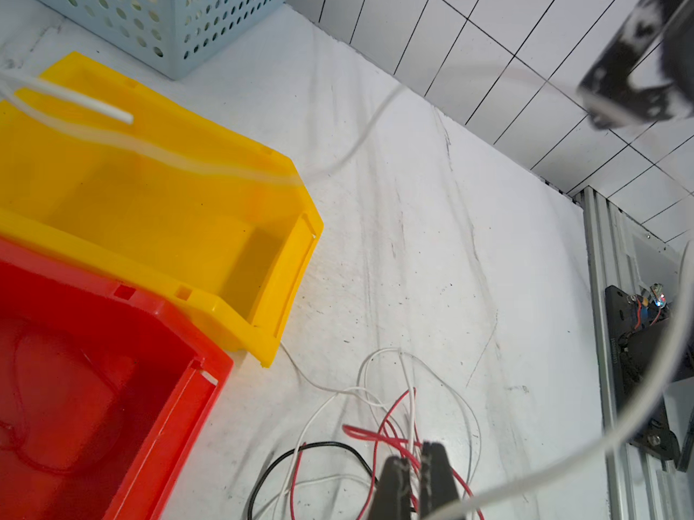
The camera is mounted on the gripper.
The yellow bin seen at <283, 286> sits 26 centimeters from the camera.
Pixel <60, 258> sits 18 centimeters from the camera.
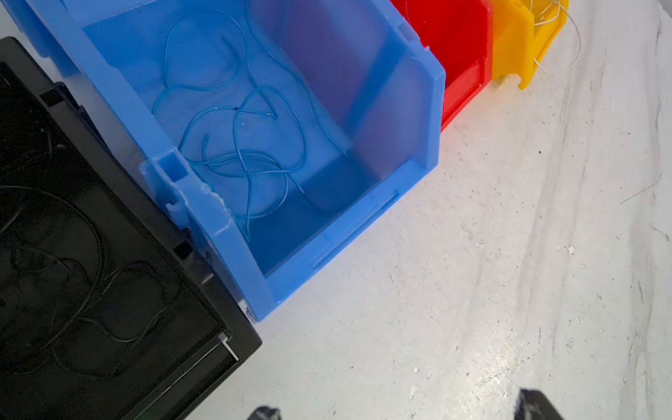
The blue bin seen at <420, 95> sits 22 centimeters from the camera.
Pixel <590, 21> sits 45 centimeters from the camera.
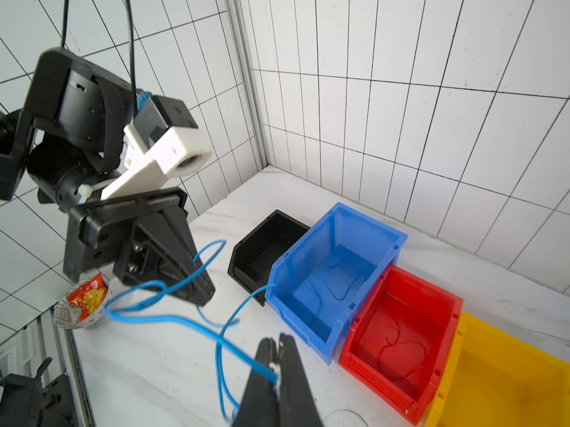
Pixel <202, 195> sits 79 centimeters from the camera.
Pixel <529, 274> sits 49 centimeters from the camera.
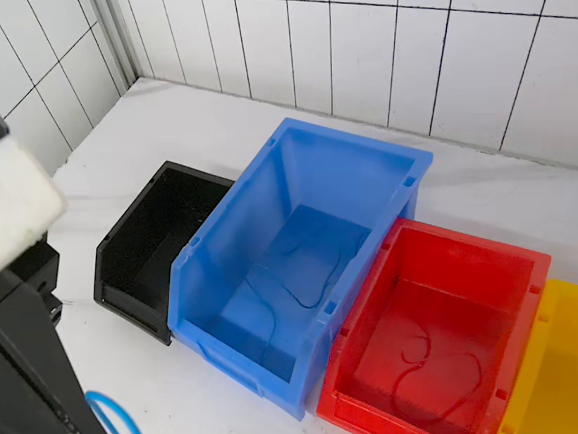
The black bin seen at <139, 227> sits 55 centimeters from the camera.
Pixel <533, 291> sits 42 centimeters from the camera.
